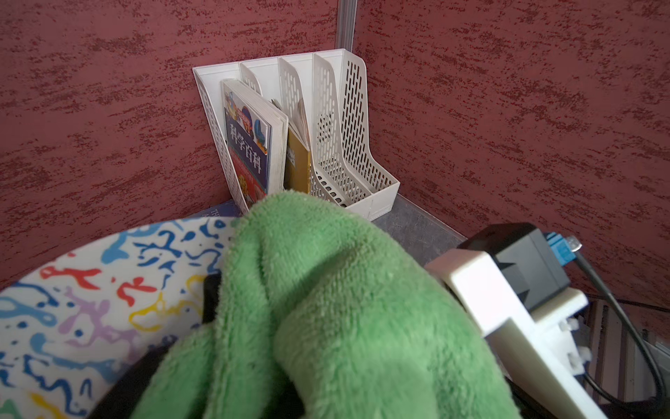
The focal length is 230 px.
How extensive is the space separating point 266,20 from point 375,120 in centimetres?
34.2

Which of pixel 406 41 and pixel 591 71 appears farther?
pixel 406 41

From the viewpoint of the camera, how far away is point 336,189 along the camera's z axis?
24.80 inches

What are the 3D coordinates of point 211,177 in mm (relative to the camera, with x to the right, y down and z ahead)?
(-279, -66, 543)

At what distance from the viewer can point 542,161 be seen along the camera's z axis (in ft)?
1.44

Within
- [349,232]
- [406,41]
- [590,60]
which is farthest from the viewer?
[406,41]

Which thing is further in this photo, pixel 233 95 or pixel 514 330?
pixel 233 95

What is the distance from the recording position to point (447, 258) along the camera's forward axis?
4.34 inches

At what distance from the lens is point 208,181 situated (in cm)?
54.1

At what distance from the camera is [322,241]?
0.247 feet

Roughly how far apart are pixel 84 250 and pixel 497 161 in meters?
0.61

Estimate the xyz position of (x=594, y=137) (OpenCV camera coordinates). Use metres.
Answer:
(0.423, -0.106, 0.378)

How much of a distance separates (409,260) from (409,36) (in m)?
0.58

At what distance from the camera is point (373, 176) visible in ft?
2.00

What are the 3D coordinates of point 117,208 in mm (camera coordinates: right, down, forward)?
(-400, 2, 435)

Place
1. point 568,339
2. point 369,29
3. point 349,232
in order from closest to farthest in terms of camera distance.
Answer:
1. point 349,232
2. point 568,339
3. point 369,29

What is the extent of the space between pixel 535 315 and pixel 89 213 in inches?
23.36

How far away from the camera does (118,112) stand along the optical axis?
0.36 meters

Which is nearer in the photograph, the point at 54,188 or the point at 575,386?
the point at 575,386

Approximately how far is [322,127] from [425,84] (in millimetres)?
249

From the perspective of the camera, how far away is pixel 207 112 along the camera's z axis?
0.43 meters

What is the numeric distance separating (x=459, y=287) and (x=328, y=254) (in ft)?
0.19

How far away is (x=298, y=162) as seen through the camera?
1.252 feet
